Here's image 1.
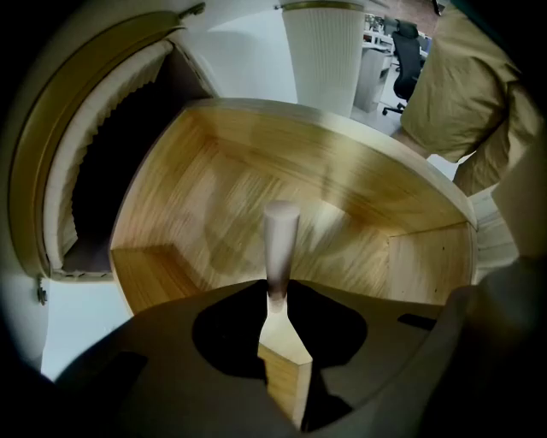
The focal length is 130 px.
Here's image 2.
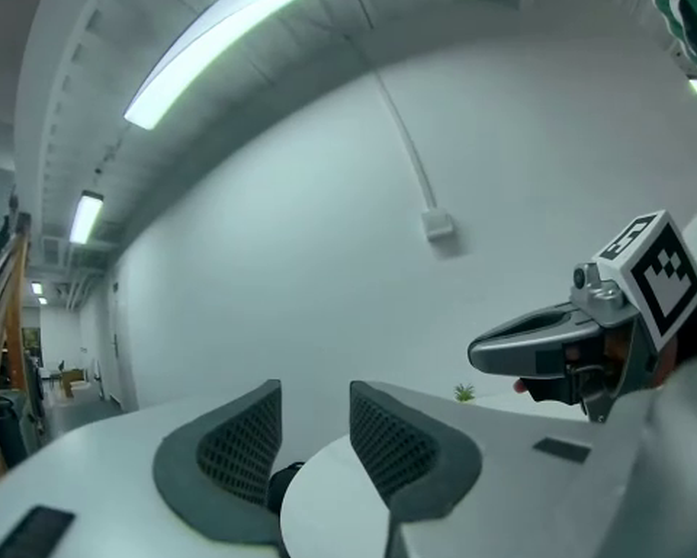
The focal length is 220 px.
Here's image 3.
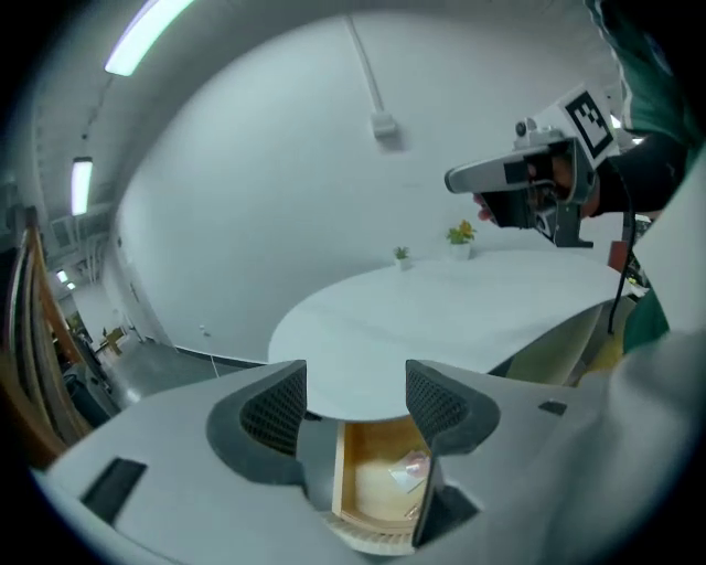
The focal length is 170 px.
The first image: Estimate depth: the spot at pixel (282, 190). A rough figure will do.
About 6 in from the camera.
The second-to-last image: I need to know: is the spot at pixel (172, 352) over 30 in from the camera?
Yes
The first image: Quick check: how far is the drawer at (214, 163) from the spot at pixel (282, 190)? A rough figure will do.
My estimate is 5 in.
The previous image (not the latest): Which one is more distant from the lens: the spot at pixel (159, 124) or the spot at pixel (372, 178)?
It would be the spot at pixel (159, 124).
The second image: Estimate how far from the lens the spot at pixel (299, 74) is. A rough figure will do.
40 in.
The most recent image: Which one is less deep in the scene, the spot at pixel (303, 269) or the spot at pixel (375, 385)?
the spot at pixel (375, 385)
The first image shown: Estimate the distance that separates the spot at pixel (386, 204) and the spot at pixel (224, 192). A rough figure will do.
About 7 in.
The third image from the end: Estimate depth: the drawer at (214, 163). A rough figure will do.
I'd say 7 in.
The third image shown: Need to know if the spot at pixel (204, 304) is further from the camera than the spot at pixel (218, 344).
No
